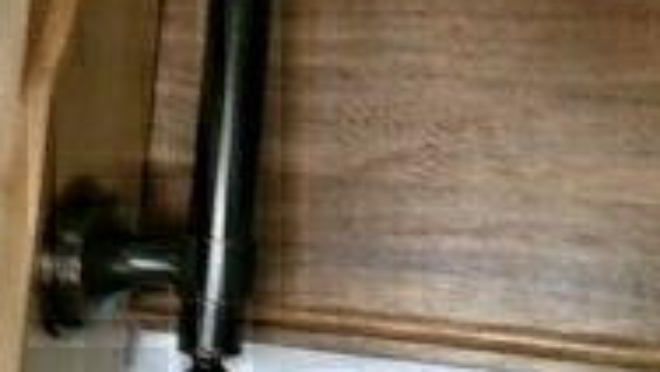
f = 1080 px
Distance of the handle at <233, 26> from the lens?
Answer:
34.1 cm.
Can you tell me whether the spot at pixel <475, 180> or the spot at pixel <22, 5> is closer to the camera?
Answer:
The spot at pixel <22, 5>.
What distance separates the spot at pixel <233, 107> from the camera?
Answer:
34.1 cm.
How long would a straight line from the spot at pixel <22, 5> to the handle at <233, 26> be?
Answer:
6.4 cm.
